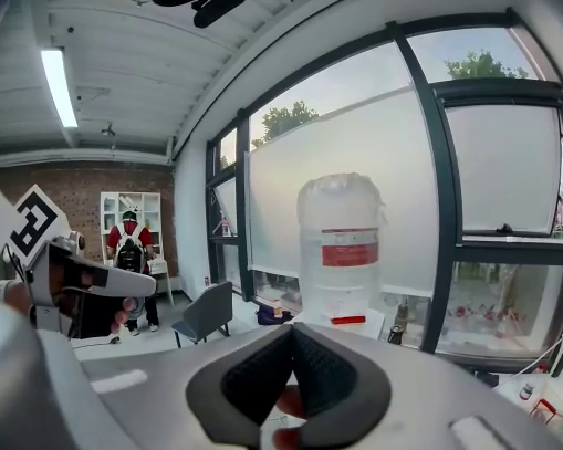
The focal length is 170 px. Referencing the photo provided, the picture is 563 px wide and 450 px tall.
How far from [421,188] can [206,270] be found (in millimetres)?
2589

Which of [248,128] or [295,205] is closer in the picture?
[295,205]

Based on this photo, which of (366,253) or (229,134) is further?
(229,134)

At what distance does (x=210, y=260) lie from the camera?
234.7 centimetres

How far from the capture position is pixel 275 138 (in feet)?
4.820

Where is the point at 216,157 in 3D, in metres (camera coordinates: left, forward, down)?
(0.969, 2.354, -1.007)

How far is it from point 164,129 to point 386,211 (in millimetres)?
3225

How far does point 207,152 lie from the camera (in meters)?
2.400

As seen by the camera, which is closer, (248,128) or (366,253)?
(366,253)

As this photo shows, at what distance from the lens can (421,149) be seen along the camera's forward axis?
2.277 feet

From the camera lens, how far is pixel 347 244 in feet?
1.306

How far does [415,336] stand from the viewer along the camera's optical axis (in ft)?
2.308

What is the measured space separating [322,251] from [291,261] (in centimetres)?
96.5

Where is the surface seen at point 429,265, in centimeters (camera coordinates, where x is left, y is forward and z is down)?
(-77.4, 66.9, 20.1)

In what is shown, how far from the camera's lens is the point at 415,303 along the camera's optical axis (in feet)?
2.420

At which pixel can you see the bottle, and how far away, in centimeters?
(339, 247), 40.4 centimeters

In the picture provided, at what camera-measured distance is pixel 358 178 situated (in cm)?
41.2

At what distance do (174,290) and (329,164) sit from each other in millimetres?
3312
